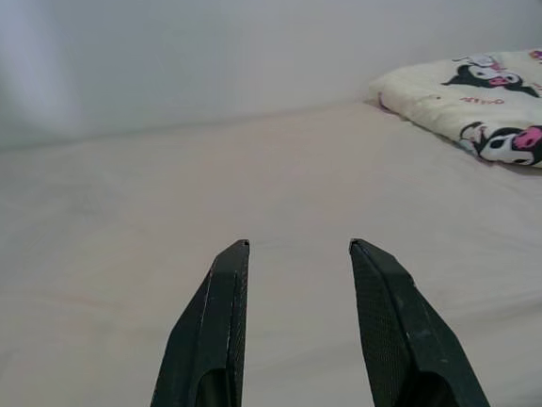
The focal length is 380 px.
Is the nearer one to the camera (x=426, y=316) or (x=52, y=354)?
(x=426, y=316)

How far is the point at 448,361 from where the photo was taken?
6.7 cm

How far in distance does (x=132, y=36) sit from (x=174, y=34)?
94 mm

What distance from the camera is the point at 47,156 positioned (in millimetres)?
837

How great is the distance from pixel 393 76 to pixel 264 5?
365mm

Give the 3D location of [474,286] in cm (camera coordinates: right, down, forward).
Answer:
(23.0, 9.4, 43.2)

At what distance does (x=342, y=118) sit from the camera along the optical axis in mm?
938

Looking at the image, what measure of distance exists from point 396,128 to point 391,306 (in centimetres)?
84.5

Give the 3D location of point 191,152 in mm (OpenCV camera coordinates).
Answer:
(-170, -109, 811)

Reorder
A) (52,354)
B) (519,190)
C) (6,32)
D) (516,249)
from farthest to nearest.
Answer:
(6,32), (519,190), (516,249), (52,354)

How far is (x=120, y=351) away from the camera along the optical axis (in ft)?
1.249

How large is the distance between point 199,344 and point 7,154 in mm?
995

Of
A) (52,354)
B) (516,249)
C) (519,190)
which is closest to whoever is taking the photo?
(52,354)

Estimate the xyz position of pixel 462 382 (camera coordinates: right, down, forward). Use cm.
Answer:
(3.2, 3.0, 6.4)

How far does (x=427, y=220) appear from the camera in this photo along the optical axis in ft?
1.793

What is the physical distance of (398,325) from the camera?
2.93 inches

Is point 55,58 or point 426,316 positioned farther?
point 55,58

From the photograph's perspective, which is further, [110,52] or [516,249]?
[110,52]

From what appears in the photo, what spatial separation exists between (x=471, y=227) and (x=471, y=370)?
51.9 centimetres

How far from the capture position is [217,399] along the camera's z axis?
0.069 metres

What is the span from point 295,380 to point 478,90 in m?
0.807

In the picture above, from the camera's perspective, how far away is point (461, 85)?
0.902 m

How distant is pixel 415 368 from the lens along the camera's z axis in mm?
67
